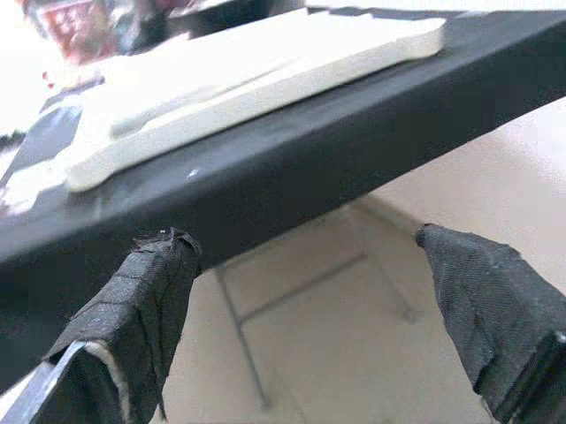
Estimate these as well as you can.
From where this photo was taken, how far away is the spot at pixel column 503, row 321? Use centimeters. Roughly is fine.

7 centimeters

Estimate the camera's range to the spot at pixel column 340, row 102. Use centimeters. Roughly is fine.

45 centimeters

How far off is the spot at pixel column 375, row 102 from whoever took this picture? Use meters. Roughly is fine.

0.43 meters

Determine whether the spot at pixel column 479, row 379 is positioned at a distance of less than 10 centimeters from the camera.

yes

